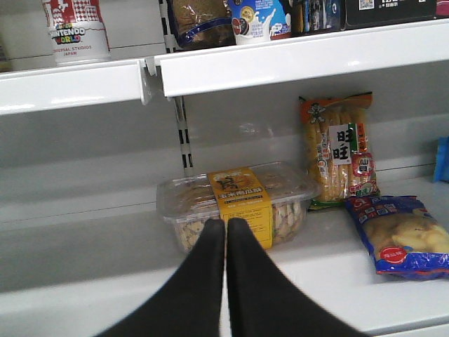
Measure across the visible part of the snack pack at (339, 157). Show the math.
True span: about 18.1 cm
Edges: (335, 99), (343, 200)
Span in the image = sqrt((343 - 335)^2 + (200 - 99)^2) = 101 px
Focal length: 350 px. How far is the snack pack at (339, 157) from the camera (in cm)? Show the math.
Distance = focal length * true span / span in the image = 350 * 18.1 / 101 = 62.7 cm
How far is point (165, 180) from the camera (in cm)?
68.6
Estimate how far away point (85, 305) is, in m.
0.456
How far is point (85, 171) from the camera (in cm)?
66.8
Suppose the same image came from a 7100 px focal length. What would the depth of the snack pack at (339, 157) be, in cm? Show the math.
Distance = focal length * true span / span in the image = 7100 * 18.1 / 101 = 1272.4 cm
